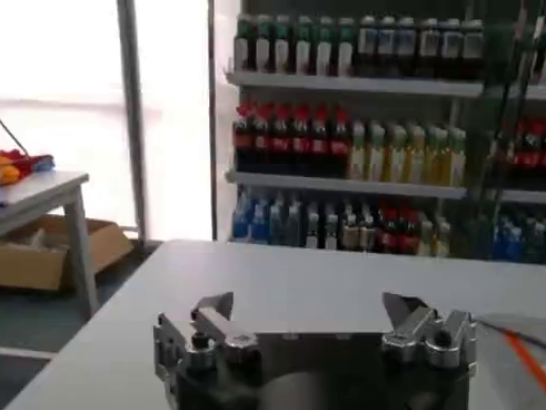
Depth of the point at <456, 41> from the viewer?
Approximately 1.23 meters.
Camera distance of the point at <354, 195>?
Approximately 1.59 meters.
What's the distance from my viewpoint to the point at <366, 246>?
Approximately 1.41 meters.
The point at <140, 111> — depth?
Approximately 2.03 meters.
